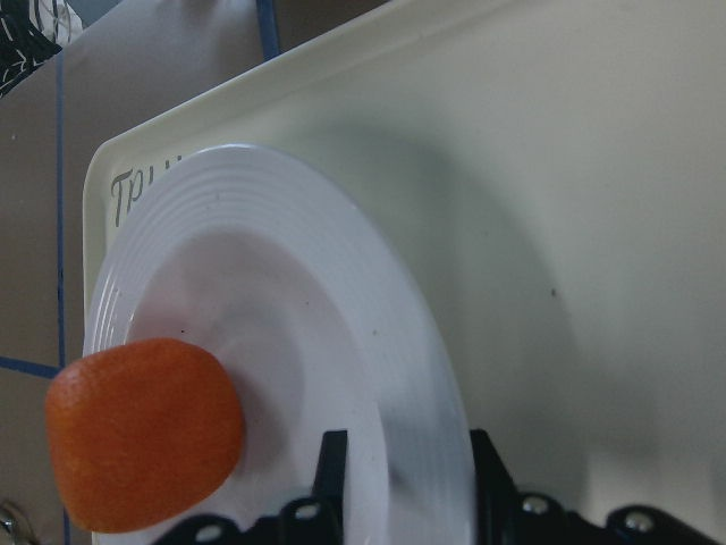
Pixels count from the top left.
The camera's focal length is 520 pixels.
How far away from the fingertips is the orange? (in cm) 9.0 centimeters
